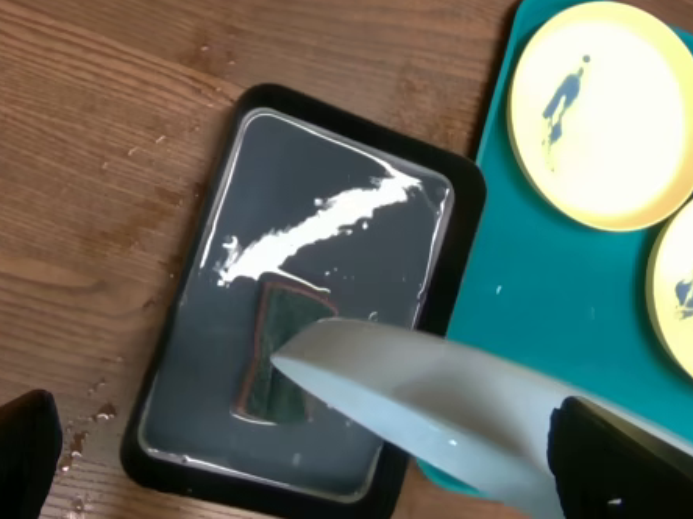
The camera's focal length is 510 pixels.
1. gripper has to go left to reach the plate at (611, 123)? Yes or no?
No.
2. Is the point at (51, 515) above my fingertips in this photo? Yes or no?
No.
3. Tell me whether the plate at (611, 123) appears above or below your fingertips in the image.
Above.
